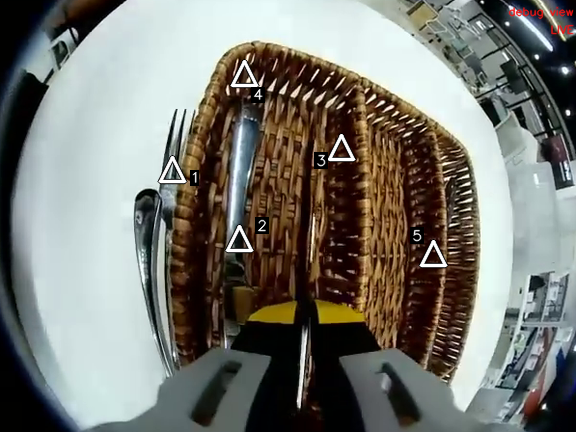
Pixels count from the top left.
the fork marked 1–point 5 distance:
19.6 centimetres.
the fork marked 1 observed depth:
11.2 centimetres.
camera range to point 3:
12.2 centimetres.
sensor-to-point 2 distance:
11.6 centimetres.
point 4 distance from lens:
10.3 centimetres.
